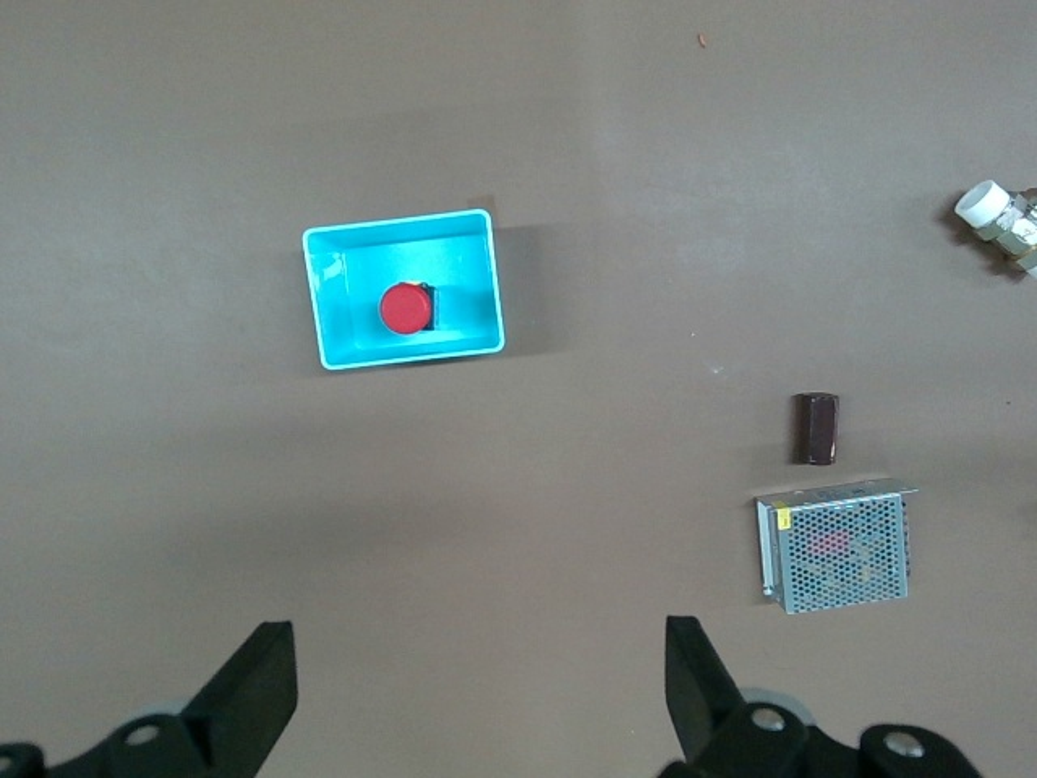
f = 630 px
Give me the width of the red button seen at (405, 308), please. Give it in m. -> 0.039 m
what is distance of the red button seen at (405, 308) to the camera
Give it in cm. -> 47.3 cm
